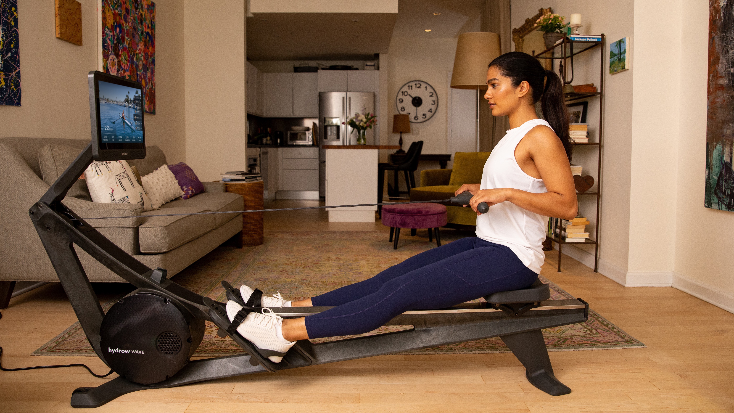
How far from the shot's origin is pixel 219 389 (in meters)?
1.68

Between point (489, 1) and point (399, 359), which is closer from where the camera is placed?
point (399, 359)

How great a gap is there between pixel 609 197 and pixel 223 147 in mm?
3933

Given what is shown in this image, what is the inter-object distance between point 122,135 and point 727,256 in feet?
9.38

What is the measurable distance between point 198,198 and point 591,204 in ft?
9.58

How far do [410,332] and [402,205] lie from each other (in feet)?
10.1

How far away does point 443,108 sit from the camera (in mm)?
8727

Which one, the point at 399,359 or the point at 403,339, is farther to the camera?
the point at 399,359

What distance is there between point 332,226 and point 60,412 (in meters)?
3.83

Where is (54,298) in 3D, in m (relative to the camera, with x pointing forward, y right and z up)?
(2.70, -1.72, -0.51)

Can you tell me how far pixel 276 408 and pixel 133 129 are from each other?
103cm

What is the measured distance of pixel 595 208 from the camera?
136 inches

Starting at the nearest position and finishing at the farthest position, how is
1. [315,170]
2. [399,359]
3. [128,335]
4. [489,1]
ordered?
[128,335] → [399,359] → [489,1] → [315,170]

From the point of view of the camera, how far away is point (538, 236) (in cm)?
158

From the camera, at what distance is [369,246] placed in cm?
420

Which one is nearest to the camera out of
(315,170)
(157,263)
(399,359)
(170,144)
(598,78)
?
(399,359)

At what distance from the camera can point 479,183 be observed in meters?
4.36

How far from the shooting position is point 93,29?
355 cm

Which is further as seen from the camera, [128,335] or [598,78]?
[598,78]

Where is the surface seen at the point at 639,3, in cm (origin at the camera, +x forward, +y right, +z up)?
(292, 163, 121)

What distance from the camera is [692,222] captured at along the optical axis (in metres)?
2.82

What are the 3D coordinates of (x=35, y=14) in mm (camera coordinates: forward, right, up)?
(2891, -1961, 1131)

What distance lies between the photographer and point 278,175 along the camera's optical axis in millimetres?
8367
